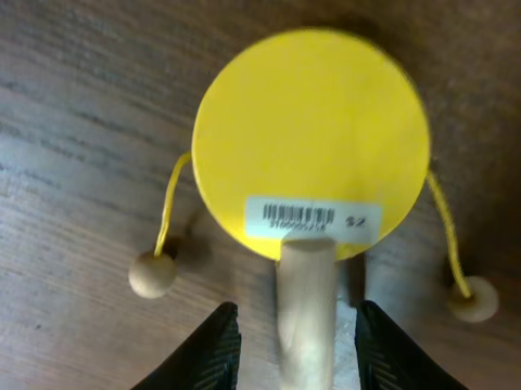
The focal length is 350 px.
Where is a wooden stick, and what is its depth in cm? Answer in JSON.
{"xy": [305, 280], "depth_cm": 7.8}
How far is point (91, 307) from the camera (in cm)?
10.2
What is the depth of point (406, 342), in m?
0.069
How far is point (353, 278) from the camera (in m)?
0.098
